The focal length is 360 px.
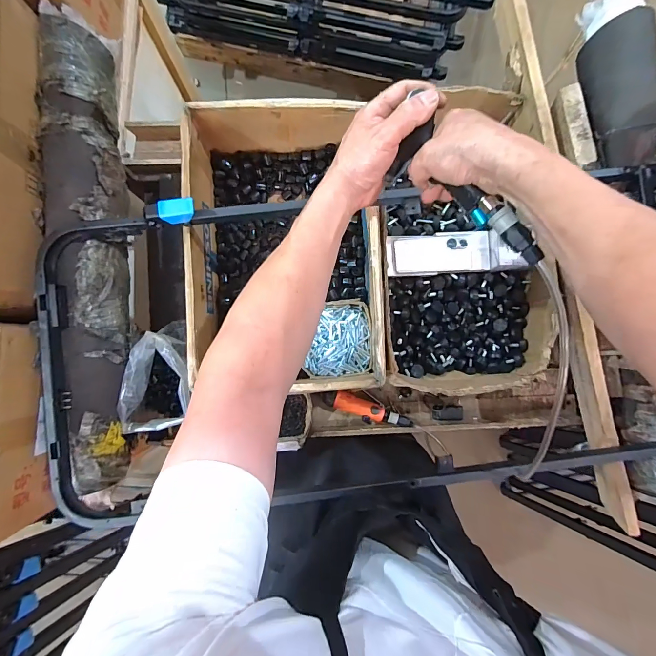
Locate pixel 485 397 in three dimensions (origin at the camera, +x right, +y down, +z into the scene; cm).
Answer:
(38.4, 16.9, 86.5)

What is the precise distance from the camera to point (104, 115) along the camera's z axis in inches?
25.60

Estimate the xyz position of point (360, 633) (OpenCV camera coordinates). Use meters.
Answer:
(0.024, 0.221, 0.257)

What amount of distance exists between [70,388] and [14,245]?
24.9 centimetres

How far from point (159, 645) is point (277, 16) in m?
1.67

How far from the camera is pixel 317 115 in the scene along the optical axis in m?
0.69

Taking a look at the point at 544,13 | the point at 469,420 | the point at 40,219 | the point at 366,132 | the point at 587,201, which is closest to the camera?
the point at 587,201

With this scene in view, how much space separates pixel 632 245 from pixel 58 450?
77.1 centimetres

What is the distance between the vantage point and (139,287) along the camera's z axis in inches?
39.30

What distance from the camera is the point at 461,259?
0.74m

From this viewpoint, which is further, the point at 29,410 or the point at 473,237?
the point at 473,237

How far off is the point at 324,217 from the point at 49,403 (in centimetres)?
53.8

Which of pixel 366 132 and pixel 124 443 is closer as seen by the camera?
pixel 366 132

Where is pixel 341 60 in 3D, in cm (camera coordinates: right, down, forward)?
(5.2, -102.7, 136.5)

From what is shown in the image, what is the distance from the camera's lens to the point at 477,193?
0.38 meters

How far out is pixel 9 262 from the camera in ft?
1.87

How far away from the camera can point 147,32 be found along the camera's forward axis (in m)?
0.95

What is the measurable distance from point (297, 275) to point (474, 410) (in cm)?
66.9

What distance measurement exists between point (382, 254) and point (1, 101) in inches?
25.74

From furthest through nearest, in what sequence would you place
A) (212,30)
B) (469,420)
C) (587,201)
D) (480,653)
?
(212,30)
(469,420)
(587,201)
(480,653)

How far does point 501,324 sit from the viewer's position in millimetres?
767

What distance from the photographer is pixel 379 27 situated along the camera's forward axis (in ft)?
4.03
